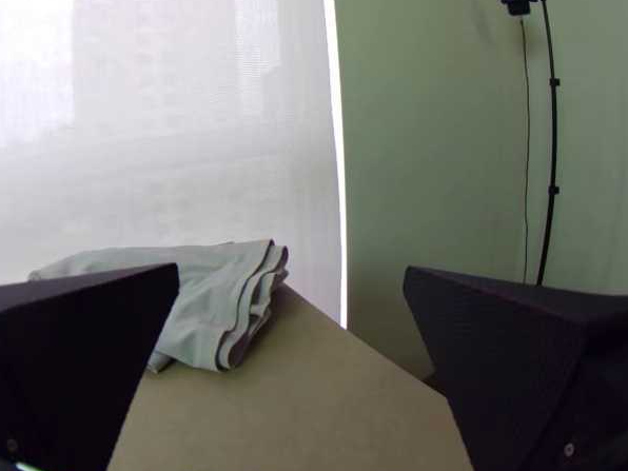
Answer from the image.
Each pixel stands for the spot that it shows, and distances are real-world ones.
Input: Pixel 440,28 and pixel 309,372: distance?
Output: I'd say 89.2 centimeters.
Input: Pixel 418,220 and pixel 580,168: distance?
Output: I'd say 52.6 centimeters.
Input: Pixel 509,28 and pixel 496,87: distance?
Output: I'd say 25.2 centimeters.
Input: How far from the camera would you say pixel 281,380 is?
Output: Somewhere near 28.2 centimeters.
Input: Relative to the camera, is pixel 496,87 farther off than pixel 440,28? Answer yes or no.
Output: Yes
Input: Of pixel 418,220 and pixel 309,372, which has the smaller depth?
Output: It looks like pixel 309,372 is nearer.
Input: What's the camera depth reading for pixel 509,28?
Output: Depth: 94.9 centimeters.
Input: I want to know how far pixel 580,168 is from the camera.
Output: Estimated at 82.8 centimeters.
